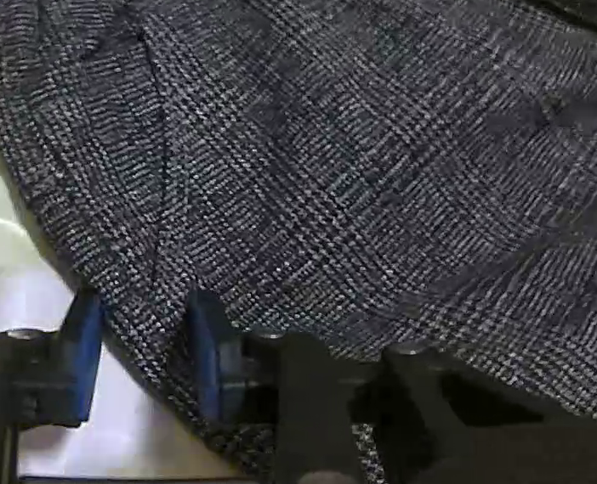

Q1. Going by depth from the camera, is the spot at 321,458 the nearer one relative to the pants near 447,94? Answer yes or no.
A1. Yes

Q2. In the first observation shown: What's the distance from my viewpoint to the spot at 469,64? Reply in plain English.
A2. Approximately 19.2 centimeters.

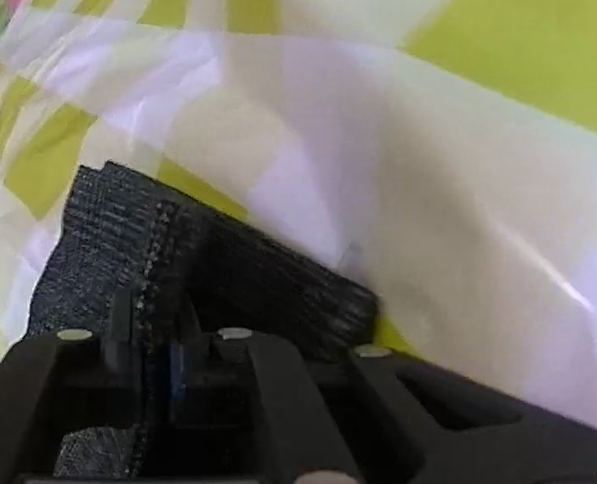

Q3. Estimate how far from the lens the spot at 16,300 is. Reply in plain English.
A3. Around 21.8 centimeters.

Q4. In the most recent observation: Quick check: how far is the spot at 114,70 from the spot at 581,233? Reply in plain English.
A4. I'd say 20.1 centimeters.

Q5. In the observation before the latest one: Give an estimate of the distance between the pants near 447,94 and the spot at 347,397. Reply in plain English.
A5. Looks like 12.6 centimeters.

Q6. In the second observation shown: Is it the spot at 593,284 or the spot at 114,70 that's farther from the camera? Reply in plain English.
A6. The spot at 114,70 is further.

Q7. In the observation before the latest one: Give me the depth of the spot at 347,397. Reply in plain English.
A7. Looks like 8.5 centimeters.

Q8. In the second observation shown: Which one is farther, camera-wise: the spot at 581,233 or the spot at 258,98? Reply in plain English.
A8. The spot at 258,98 is more distant.

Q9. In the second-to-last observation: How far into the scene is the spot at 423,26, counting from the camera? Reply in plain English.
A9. Around 19.8 centimeters.

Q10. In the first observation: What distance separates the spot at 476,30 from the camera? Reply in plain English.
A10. I'd say 19.9 centimeters.

